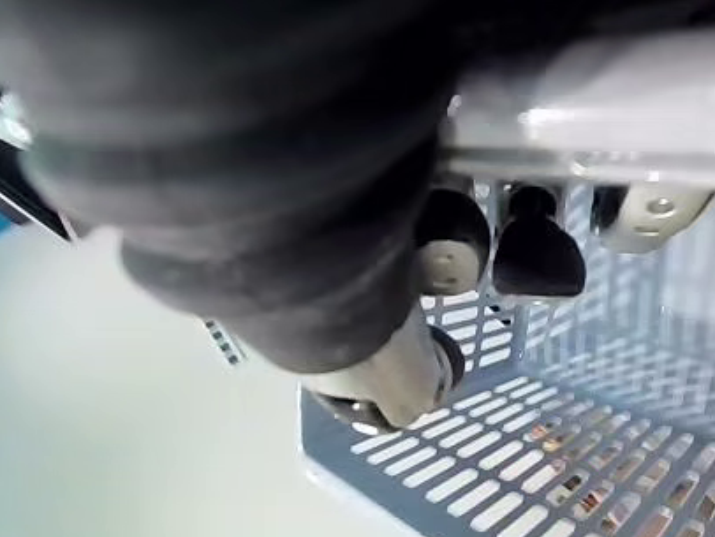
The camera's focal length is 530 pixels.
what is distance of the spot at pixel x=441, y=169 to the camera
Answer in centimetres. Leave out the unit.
7.4
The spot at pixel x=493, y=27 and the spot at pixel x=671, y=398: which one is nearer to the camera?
spot at pixel x=493, y=27
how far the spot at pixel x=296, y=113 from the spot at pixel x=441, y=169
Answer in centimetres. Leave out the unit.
2.6
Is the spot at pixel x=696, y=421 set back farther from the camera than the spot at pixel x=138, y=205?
yes
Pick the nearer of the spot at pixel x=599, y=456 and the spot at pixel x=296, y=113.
spot at pixel x=296, y=113
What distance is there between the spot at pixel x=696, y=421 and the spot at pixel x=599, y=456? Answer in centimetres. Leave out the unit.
7.9
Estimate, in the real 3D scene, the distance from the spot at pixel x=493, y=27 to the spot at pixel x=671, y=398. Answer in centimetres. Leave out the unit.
33.5
